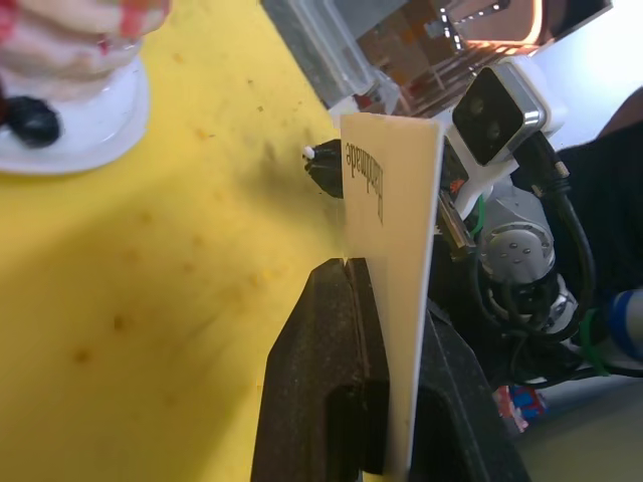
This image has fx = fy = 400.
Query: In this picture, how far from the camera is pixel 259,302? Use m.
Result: Approximately 0.183 metres.
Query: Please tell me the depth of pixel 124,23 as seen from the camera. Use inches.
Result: It's roughly 4.4 inches from the lens.
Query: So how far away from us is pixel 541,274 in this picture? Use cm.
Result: Around 28.5 centimetres.
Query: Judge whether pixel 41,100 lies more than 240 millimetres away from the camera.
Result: no
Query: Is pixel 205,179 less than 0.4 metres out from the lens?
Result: yes
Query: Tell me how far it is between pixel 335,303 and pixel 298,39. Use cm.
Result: Close to 42.2 centimetres.
